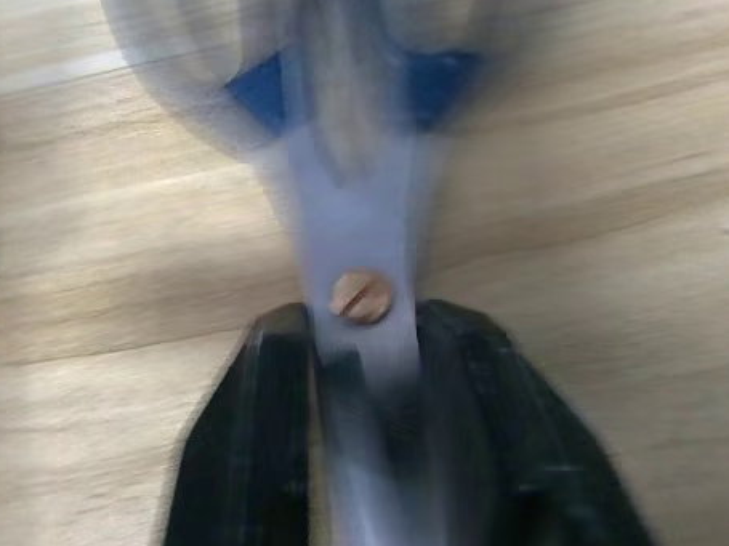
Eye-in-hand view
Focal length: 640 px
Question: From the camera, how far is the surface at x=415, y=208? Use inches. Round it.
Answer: Approximately 4 in

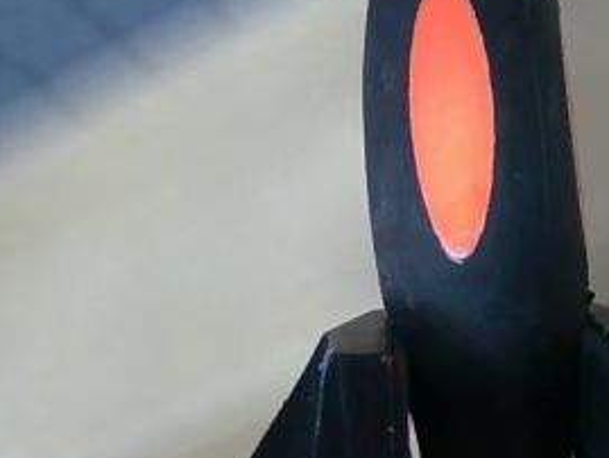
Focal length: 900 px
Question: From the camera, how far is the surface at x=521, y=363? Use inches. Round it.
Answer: Approximately 3 in

